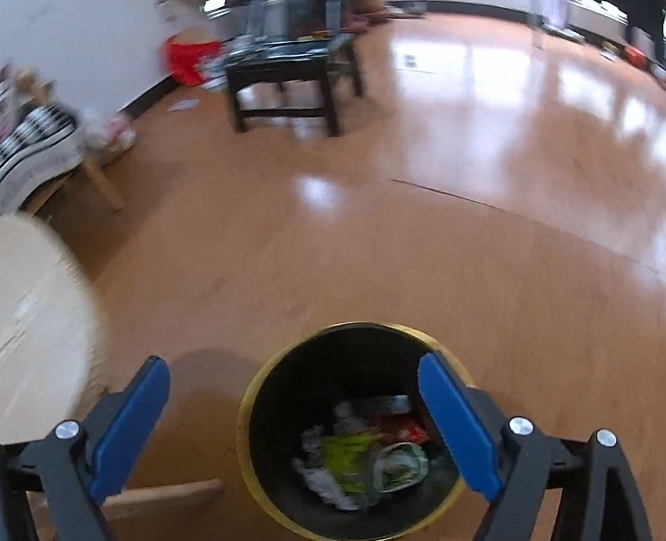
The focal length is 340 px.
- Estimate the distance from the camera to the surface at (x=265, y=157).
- 103.6 cm.
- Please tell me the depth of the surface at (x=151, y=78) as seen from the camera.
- 154.8 cm.
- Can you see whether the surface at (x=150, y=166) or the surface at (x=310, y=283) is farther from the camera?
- The surface at (x=150, y=166).
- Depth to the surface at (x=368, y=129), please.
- 104.6 cm.
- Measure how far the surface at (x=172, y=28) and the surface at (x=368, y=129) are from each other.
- 155.5 cm.
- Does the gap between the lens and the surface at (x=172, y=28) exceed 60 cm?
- Yes.
